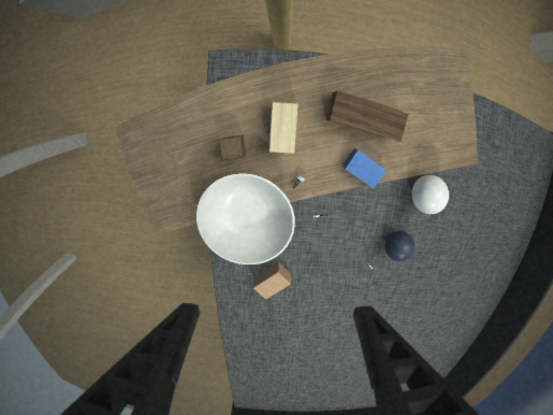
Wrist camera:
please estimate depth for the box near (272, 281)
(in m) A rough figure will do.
0.44 m
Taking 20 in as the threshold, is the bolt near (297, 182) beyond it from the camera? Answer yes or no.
no
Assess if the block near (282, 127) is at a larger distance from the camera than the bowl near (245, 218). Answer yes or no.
no
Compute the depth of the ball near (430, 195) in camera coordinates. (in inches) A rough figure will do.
14 in
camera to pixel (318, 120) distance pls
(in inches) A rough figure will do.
15 in
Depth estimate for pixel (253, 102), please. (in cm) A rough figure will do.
37 cm
